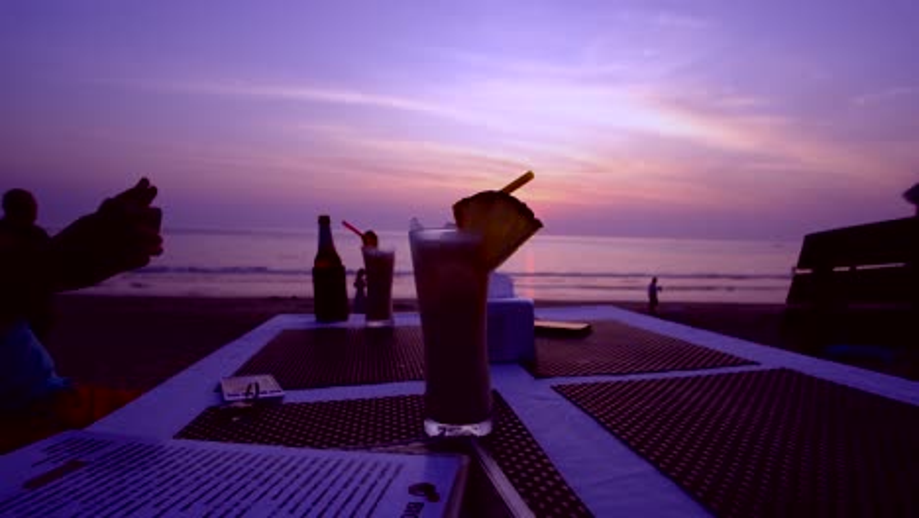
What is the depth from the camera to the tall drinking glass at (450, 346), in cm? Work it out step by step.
Edges: (447, 228), (463, 436)
Physical size across the line of sight ≈ 27.6 cm
Apparent size = √((463 - 447)² + (436 - 228)²) = 209 px
Focal length ≈ 520 px
Depth = focal length · physical size / apparent size = 520 · 27.6 / 209 = 68.7 cm
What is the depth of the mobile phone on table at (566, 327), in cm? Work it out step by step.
Edges: (534, 326), (592, 329)
Physical size across the line of sight ≈ 14.2 cm
Apparent size = √((592 - 534)² + (329 - 326)²) = 58 px
Depth = focal length · physical size / apparent size = 520 · 14.2 / 58 = 127.3 cm
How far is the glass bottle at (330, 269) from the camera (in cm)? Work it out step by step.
Edges: (325, 215), (332, 322)
Physical size across the line of sight ≈ 32.4 cm
Apparent size = √((332 - 325)² + (322 - 215)²) = 107 px
Depth = focal length · physical size / apparent size = 520 · 32.4 / 107 = 157.5 cm
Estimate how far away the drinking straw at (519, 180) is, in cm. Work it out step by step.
Edges: (502, 192), (534, 172)
Physical size across the line of sight ≈ 5.0 cm
Apparent size = √((534 - 502)² + (192 - 172)²) = 38 px
Depth = focal length · physical size / apparent size = 520 · 5.0 / 38 = 68.4 cm
